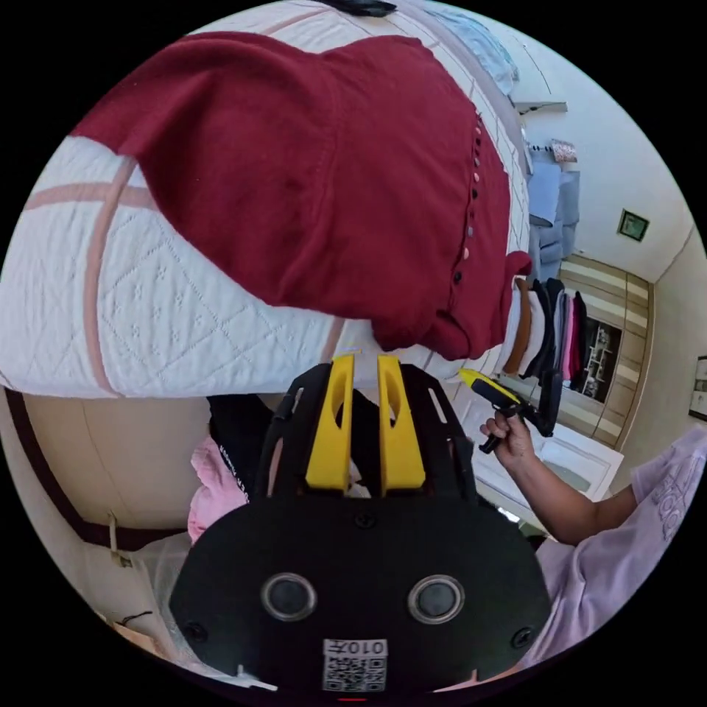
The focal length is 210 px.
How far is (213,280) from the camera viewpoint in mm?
125

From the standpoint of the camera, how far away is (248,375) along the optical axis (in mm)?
175

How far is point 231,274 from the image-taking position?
5.08 inches

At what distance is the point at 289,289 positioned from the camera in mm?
149

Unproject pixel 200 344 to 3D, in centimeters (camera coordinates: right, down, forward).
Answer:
(-12.3, -1.3, 13.6)

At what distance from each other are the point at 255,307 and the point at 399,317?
0.453ft

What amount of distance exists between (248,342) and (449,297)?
235 millimetres

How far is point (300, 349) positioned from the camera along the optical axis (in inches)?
7.68

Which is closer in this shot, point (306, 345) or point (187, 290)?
point (187, 290)

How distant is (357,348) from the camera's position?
0.232 meters

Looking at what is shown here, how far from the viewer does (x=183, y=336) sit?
0.123 meters

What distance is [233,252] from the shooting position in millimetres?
121

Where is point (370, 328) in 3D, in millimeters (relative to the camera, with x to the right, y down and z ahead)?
(16, -36, 230)

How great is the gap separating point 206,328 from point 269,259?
2.85 inches

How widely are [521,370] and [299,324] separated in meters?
0.741

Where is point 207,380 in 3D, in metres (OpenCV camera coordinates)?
(-0.129, 0.017, 0.151)

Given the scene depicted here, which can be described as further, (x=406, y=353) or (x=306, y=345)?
(x=406, y=353)

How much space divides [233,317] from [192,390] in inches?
2.99

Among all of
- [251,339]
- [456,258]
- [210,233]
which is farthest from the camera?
[456,258]

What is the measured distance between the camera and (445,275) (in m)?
0.224

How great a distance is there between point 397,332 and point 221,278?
0.578 feet

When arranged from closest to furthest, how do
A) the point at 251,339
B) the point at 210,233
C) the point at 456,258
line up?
1. the point at 210,233
2. the point at 251,339
3. the point at 456,258
